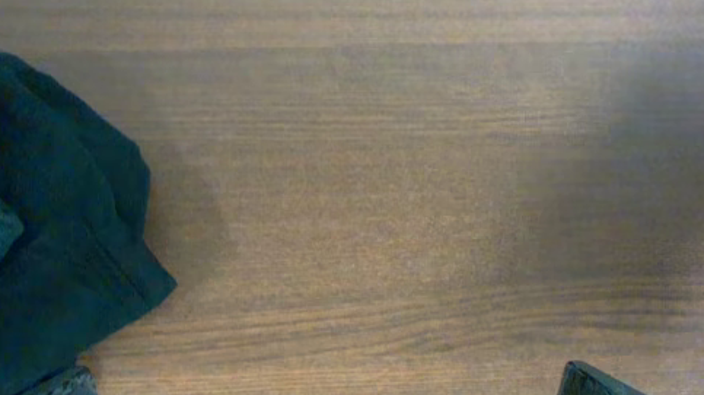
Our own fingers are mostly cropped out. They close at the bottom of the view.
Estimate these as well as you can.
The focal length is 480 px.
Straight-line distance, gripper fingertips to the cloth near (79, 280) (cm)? 21.2 cm
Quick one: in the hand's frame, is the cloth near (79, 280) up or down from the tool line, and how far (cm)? down 6.9 cm
